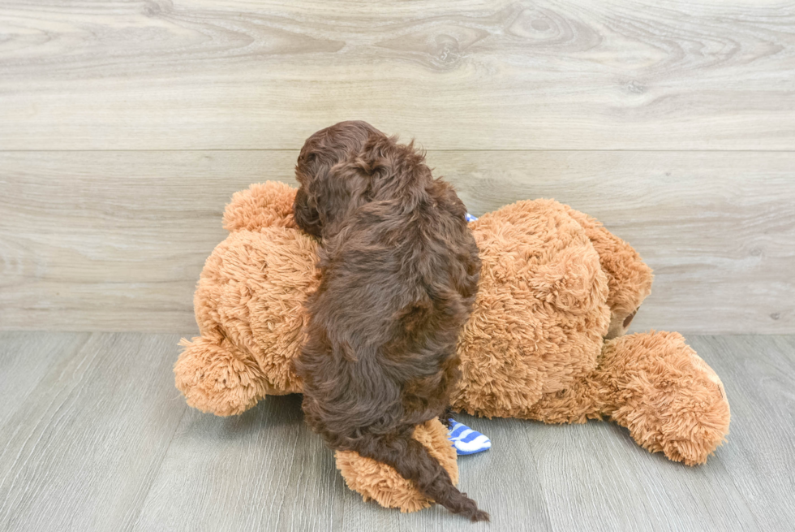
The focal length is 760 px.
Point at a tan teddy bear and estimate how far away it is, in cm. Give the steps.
Pixel: (498, 348)
Opposite edges: (194, 304), (717, 377)
Span in pixels = √((717 - 194)² + (377 - 304)²) = 528 px
Physical span ≈ 49.3 cm
Distance from the camera = focal length · physical span / span in pixels = 760 · 49.3 / 528 = 71.0 cm
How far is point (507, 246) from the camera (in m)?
0.708
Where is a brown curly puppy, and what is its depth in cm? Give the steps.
Pixel: (382, 300)
Opposite edges: (363, 122), (421, 492)
Span in pixels = √((421 - 363)² + (492 - 122)²) = 375 px
Physical span ≈ 30.9 cm
Distance from the camera = focal length · physical span / span in pixels = 760 · 30.9 / 375 = 62.6 cm
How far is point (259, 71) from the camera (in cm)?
79.1
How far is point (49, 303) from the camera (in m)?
0.922
